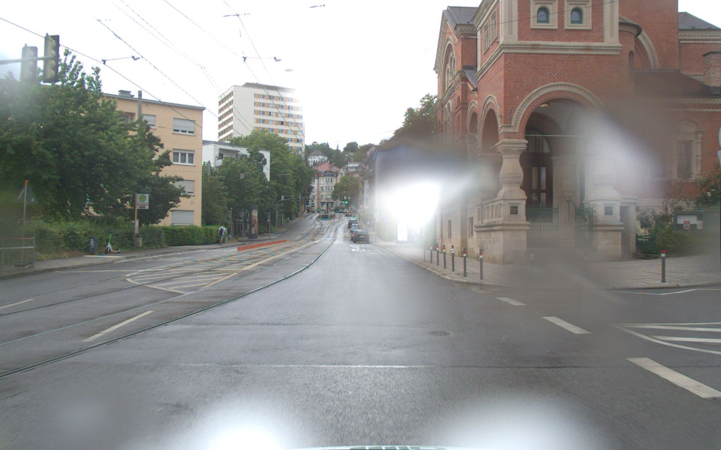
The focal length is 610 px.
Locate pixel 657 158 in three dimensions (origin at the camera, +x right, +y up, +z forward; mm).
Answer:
(13247, 2747, 27571)

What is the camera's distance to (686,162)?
27427mm

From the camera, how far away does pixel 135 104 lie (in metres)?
55.0

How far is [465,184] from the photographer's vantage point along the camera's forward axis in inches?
1228

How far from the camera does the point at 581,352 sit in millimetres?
6970

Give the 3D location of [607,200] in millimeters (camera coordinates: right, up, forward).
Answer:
(8927, 740, 22442)

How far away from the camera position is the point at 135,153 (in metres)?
38.9

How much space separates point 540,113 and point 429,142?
24.4 m

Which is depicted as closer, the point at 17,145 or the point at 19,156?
the point at 17,145

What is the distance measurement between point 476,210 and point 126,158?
2062 centimetres

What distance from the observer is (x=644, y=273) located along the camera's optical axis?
53.3ft

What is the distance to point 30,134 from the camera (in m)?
30.3

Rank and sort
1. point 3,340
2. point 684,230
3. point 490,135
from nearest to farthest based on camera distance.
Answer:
point 3,340
point 684,230
point 490,135

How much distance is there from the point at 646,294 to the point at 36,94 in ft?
100.0

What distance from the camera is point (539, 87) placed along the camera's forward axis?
23.0 metres

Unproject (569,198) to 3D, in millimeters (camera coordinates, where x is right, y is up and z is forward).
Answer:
(8916, 967, 26685)

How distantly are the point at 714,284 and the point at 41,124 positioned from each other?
31.8 metres

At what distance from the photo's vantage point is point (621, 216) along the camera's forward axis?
23.0 m

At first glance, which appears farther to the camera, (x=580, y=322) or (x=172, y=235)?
(x=172, y=235)

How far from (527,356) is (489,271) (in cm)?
1282

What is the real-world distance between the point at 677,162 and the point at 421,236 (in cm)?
2683

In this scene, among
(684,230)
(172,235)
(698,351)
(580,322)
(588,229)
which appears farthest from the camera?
(172,235)

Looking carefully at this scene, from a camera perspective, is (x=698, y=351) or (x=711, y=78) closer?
(x=698, y=351)
